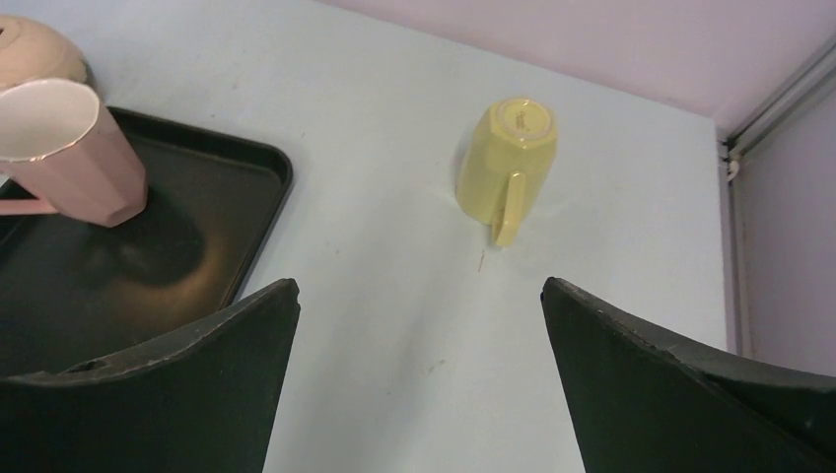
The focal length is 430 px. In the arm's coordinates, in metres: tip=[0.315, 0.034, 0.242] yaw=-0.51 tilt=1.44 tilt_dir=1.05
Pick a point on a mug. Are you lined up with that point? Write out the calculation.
Mug: at (68, 157)
Where the gripper would land if lowered straight down: (394, 407)
Gap right in the image ≈ -0.247 m
Gap up in the image ≈ 0.148 m
Image right, in the arm's axes = (cos(yaw), sin(yaw)) = (cos(-0.51), sin(-0.51)) = (0.873, -0.488)
Image up, in the arm's axes = (-sin(yaw), cos(yaw)) = (0.488, 0.873)
Move = gap right × image right + gap up × image up = -0.247 × (0.873, -0.488) + 0.148 × (0.488, 0.873) = (-0.143, 0.250) m
New position = tip + move = (0.315, 0.034) + (-0.143, 0.250) = (0.172, 0.284) m
Distance to move = √((-0.143)² + 0.250²) = 0.288 m
Lined up (within 0.02 m)? 0.288 ≥ 0.02, so no
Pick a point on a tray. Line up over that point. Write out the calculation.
Tray: at (103, 286)
Where the gripper would land if lowered straight down: (394, 407)
Gap right in the image ≈ -0.258 m
Gap up in the image ≈ 0.094 m
Image right, in the arm's axes = (cos(yaw), sin(yaw)) = (cos(-0.51), sin(-0.51)) = (0.873, -0.488)
Image up, in the arm's axes = (-sin(yaw), cos(yaw)) = (0.488, 0.873)
Move = gap right × image right + gap up × image up = -0.258 × (0.873, -0.488) + 0.094 × (0.488, 0.873) = (-0.179, 0.208) m
New position = tip + move = (0.315, 0.034) + (-0.179, 0.208) = (0.136, 0.242) m
Distance to move = √((-0.179)² + 0.208²) = 0.274 m
Lined up to begin with (within 0.02 m)? 0.274 ≥ 0.02, so no
